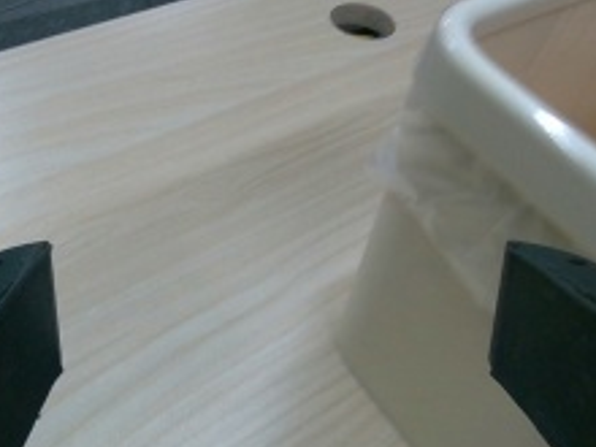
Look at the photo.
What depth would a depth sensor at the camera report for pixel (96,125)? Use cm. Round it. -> 33 cm
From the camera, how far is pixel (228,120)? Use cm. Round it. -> 35 cm
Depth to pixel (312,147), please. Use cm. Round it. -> 35 cm
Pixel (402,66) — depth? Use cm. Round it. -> 42 cm
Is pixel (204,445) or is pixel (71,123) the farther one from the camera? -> pixel (71,123)
